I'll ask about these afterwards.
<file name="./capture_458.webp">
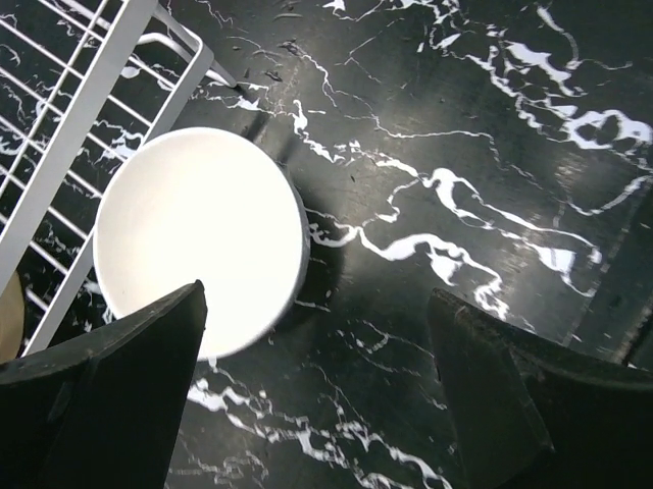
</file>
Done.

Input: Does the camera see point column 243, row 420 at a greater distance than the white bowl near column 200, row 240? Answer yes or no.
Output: yes
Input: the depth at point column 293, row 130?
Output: I'd estimate 0.260 m.
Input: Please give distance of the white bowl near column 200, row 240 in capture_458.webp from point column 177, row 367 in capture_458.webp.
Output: Around 0.100 m, point to point.
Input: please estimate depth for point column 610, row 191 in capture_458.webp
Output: Close to 0.220 m.
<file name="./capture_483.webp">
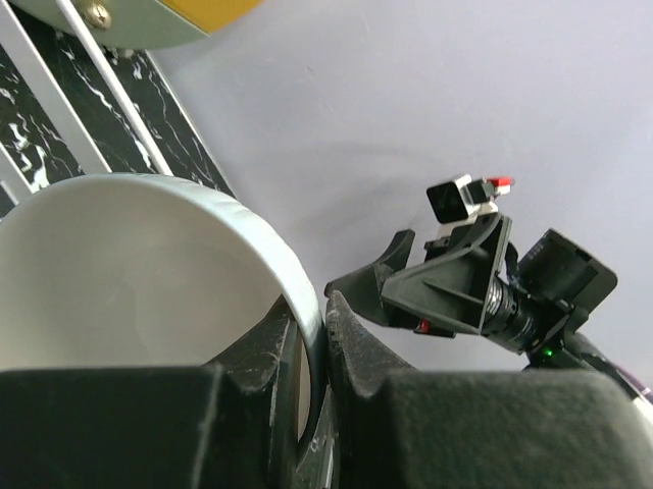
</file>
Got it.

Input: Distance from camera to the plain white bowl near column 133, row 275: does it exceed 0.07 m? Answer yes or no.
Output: yes
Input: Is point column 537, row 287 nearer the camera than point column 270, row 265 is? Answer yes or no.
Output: no
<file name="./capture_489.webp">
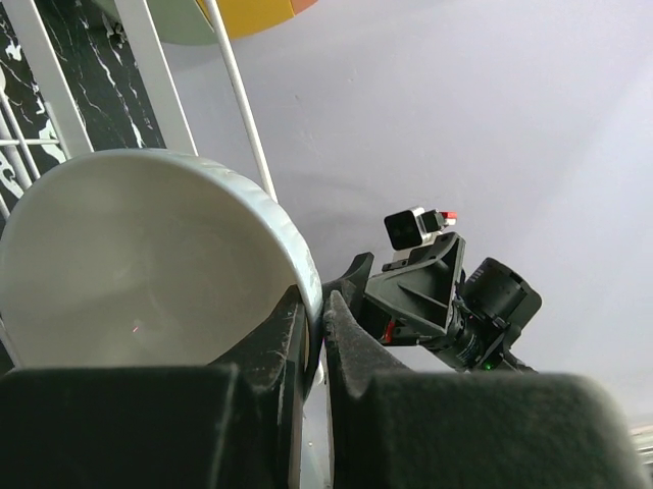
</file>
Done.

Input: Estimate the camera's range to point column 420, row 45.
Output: That's 0.517 m.
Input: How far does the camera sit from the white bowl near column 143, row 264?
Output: Estimated at 0.172 m.
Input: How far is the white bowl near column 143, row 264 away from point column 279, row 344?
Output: roughly 0.100 m
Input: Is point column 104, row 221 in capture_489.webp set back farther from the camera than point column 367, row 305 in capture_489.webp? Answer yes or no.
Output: no
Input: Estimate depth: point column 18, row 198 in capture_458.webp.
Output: 0.305 m, roughly.
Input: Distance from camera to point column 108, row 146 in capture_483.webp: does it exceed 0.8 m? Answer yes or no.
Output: no
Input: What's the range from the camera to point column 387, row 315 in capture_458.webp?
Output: I'd say 0.244 m.
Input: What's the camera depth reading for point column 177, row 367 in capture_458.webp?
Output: 0.120 m from the camera.
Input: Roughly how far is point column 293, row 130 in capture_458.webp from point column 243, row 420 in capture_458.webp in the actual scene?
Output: My estimate is 0.193 m.
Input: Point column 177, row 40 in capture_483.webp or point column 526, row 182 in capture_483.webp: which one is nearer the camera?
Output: Point column 177, row 40 in capture_483.webp is closer.
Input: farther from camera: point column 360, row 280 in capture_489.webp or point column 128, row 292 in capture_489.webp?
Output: That would be point column 360, row 280 in capture_489.webp.
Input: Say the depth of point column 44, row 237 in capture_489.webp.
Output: It's 0.147 m away.
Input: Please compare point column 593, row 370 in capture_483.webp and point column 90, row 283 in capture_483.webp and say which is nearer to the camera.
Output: It looks like point column 90, row 283 in capture_483.webp is nearer.
